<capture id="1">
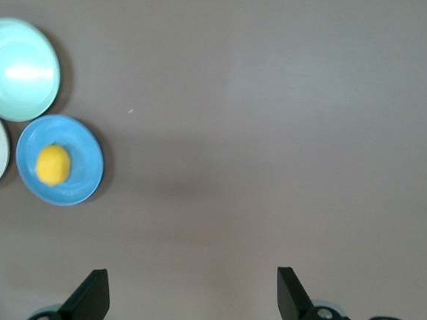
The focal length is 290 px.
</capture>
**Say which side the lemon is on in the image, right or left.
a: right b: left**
b

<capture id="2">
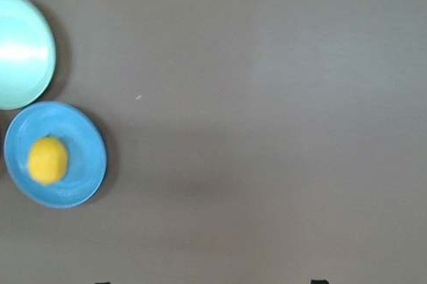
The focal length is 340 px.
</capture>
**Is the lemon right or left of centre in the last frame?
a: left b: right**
a

